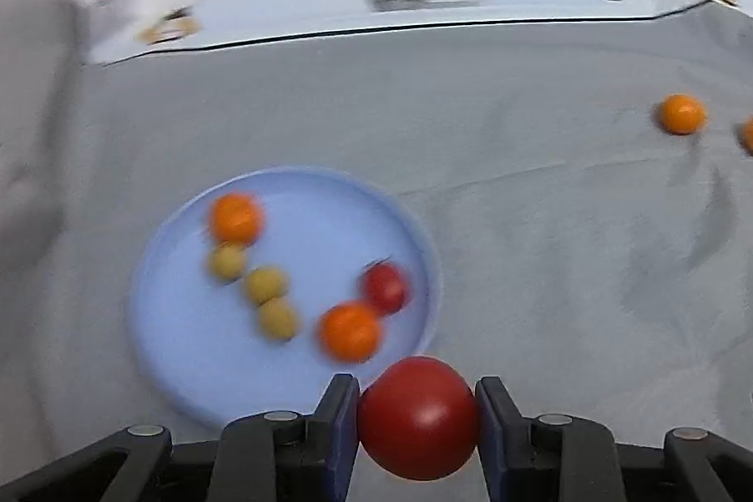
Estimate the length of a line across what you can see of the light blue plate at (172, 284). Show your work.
Real size ≈ 19.7 cm
Opposite edges: (129, 315), (433, 267)
Apparent size = √((433 - 129)² + (315 - 267)²) = 308 px
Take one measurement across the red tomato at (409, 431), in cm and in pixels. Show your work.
Real size ≈ 2.7 cm
Opposite edges: (378, 464), (463, 378)
Apparent size = √((463 - 378)² + (464 - 378)²) = 121 px
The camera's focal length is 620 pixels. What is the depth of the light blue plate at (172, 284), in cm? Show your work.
Depth = focal length × real size / apparent size = 620 × 19.7 / 308 = 39.7 cm
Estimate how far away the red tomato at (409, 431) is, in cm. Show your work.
Depth = focal length × real size / apparent size = 620 × 2.7 / 121 = 13.8 cm
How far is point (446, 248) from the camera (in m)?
0.436
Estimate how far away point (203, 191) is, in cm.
45.2
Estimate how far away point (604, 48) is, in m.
0.577
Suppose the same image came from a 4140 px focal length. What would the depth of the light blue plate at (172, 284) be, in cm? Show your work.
Depth = focal length × real size / apparent size = 4140 × 19.7 / 308 = 264.8 cm
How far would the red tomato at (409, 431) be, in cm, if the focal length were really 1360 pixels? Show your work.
Depth = focal length × real size / apparent size = 1360 × 2.7 / 121 = 30.3 cm
